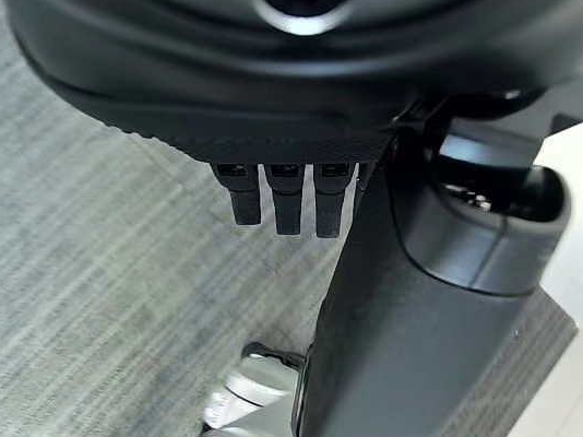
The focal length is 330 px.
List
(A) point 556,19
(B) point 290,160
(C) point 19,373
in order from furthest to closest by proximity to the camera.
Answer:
(C) point 19,373 → (B) point 290,160 → (A) point 556,19

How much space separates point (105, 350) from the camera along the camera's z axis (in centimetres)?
61.0

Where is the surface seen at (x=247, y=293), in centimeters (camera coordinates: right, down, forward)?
(-8.5, 14.3, 64.2)

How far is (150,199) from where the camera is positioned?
2.090 ft

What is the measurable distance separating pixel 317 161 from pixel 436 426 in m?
0.070

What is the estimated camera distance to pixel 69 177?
624 mm

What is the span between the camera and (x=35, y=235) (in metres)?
0.610

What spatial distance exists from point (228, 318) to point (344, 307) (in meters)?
0.607

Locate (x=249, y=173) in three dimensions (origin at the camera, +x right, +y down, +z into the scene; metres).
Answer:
(-0.018, -0.020, 0.142)

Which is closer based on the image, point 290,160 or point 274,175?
point 290,160

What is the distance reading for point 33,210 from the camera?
2.010ft

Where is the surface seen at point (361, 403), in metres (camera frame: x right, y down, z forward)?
(0.014, 0.038, 0.067)

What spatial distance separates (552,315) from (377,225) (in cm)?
90.7

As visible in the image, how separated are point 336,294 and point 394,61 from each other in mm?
46

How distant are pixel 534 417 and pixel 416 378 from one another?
859mm

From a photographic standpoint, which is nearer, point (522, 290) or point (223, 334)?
point (522, 290)

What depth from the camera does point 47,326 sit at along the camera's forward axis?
602 mm

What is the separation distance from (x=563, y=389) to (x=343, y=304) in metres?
0.873

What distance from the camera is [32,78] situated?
0.629 metres

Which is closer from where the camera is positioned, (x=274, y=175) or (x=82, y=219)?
(x=274, y=175)

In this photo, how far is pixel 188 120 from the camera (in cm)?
6.4

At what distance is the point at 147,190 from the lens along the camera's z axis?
638 millimetres

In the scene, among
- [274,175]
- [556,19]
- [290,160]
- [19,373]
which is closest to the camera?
[556,19]
